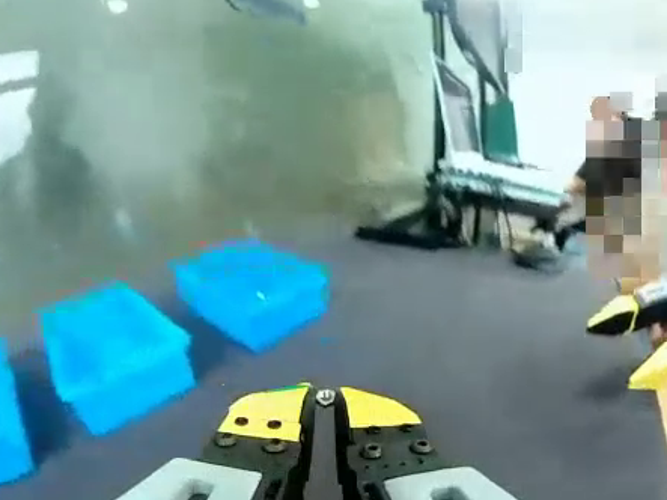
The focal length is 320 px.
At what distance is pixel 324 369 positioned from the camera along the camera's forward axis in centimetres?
27.6

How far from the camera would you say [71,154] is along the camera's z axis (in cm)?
33.3

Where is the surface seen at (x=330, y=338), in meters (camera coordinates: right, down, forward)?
(-0.003, 0.092, 0.326)

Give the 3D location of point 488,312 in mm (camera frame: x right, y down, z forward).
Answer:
(195, 78, 364)

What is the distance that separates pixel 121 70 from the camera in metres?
0.354

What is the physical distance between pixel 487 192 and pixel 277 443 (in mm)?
610

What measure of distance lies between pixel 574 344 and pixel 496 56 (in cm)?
86.7

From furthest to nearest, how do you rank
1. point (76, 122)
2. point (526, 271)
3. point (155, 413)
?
point (526, 271) > point (76, 122) > point (155, 413)

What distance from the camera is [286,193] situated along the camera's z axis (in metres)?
0.706

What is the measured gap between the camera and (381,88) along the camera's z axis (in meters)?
0.905

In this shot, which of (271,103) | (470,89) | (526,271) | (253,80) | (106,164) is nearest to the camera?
(106,164)

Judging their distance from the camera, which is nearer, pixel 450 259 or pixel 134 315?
pixel 134 315

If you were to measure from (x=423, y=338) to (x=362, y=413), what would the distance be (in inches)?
10.18

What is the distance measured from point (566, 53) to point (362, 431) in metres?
2.370

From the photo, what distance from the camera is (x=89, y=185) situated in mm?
369

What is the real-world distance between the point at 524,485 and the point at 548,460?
32 millimetres

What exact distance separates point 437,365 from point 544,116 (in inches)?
78.49

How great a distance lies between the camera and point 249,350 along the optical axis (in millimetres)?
301

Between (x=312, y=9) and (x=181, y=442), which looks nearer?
(x=181, y=442)

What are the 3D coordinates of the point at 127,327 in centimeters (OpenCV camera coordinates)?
(-22.3, 8.3, 28.6)

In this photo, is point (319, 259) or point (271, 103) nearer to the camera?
point (319, 259)

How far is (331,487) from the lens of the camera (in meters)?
0.158

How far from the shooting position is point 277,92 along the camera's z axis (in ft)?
2.021
